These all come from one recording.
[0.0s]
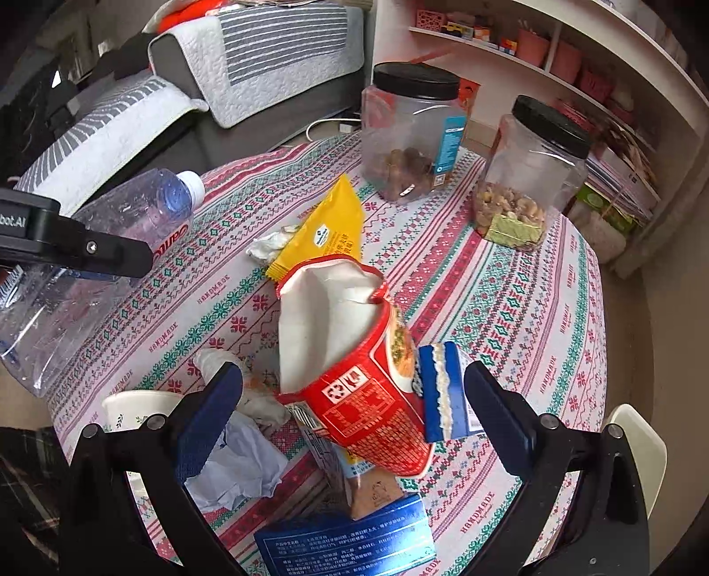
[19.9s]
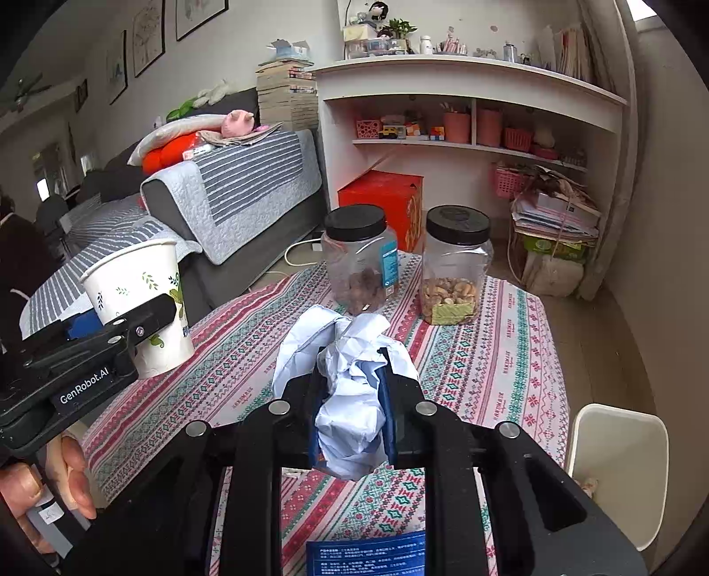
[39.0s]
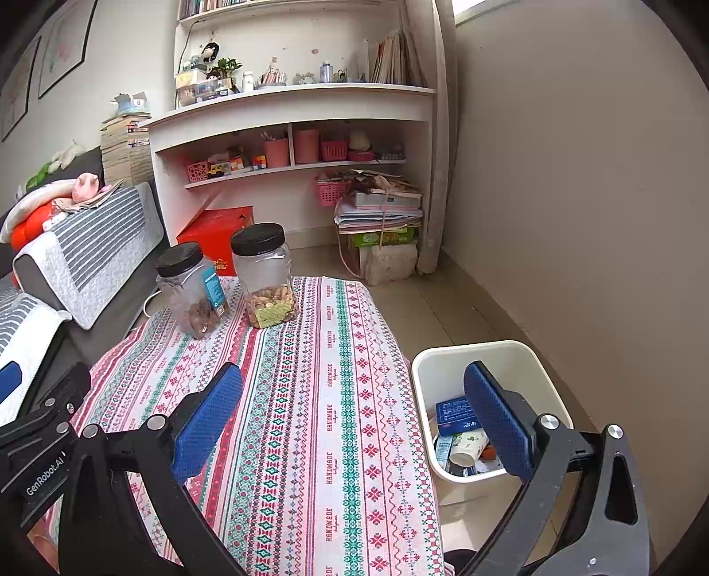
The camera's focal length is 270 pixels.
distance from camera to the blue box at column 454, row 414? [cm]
Roughly 46.1 centimeters

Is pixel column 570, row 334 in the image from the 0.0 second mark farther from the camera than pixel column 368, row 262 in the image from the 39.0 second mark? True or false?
False

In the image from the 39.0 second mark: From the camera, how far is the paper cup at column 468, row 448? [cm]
Roughly 40.3 centimeters

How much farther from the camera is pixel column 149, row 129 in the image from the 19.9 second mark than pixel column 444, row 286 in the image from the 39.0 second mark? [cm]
34.7 centimeters

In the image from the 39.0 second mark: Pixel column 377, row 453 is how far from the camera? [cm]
Roughly 28.3 centimeters

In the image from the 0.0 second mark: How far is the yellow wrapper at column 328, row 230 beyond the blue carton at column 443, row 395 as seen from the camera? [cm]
Roughly 11.2 centimeters

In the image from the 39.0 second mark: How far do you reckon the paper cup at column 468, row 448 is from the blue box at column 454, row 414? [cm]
Roughly 7.5 centimeters

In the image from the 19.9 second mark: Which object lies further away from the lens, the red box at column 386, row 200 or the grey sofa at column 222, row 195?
The red box

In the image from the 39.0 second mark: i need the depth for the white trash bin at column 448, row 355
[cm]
Roughly 42.1 centimeters

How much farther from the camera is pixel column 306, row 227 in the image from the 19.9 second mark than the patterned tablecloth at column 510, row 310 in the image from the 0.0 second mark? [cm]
97.8 centimeters

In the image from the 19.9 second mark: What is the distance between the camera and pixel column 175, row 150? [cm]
Roughly 71.3 centimeters

